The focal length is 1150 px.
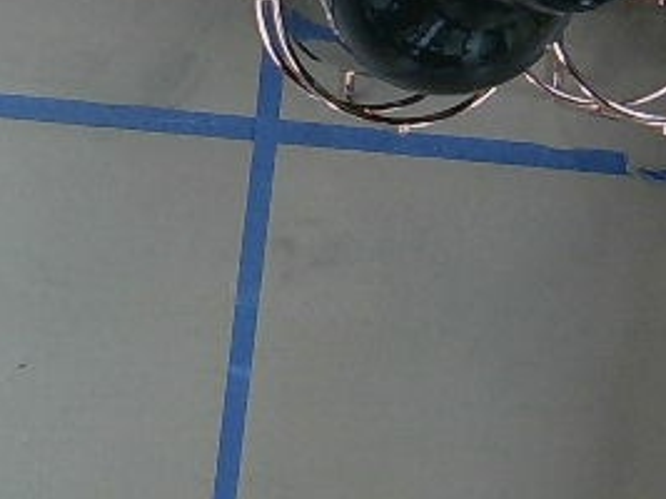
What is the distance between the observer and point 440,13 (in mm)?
297

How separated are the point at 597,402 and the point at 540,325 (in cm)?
4.4

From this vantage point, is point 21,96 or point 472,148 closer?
point 21,96

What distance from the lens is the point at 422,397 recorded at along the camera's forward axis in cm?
50.9

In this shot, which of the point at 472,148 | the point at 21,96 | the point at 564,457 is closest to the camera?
the point at 21,96

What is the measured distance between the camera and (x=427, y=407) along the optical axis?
20.09 inches

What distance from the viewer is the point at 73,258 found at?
1.560 feet

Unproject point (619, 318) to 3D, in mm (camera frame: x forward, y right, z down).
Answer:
(514, 122, 29)

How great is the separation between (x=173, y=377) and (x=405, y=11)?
0.24 m

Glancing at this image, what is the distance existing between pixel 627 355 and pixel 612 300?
0.084 feet

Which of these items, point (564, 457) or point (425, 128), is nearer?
point (425, 128)

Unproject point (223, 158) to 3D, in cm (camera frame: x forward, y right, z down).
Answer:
(47.6, -4.6, -3.8)

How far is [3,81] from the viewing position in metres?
0.46

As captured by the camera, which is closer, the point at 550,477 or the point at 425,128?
the point at 425,128

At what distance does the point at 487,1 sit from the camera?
0.28m

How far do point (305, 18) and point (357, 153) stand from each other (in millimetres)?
61

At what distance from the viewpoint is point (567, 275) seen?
1.664 feet

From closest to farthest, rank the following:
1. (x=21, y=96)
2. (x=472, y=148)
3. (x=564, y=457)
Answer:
1. (x=21, y=96)
2. (x=472, y=148)
3. (x=564, y=457)

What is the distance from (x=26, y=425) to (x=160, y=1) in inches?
7.42

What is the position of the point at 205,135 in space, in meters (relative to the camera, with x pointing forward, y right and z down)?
(0.473, -0.053, -0.047)

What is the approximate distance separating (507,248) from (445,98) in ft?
0.23

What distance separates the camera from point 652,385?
52.2 centimetres

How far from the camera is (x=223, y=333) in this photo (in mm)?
491
